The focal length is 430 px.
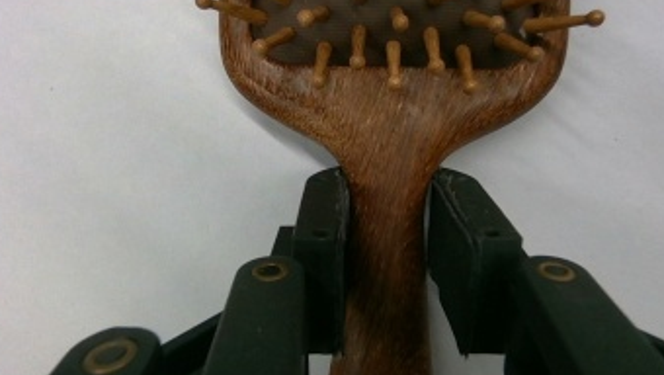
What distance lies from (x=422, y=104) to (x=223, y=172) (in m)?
0.06

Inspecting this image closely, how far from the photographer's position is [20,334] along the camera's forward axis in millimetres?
117

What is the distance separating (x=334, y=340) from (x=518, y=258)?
0.111ft

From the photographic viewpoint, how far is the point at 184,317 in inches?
4.55

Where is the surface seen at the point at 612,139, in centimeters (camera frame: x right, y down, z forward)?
(7.4, -1.3, 10.8)

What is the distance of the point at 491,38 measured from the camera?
0.272ft

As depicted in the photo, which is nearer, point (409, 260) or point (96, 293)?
point (409, 260)

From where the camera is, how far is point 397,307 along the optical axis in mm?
85

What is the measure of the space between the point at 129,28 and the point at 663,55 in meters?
0.14

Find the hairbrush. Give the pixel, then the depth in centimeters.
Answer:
(389, 120), 8.6 centimeters

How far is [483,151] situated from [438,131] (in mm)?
33

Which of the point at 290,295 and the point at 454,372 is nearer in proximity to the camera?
the point at 290,295

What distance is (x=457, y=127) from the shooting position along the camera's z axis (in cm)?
8.5

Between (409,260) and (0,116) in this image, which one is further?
(0,116)

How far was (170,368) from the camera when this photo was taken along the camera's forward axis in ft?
0.20

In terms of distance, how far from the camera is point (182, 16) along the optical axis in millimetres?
115

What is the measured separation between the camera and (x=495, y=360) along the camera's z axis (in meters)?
0.11

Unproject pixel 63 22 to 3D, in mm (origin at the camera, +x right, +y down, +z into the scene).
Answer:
(-73, -45, 117)
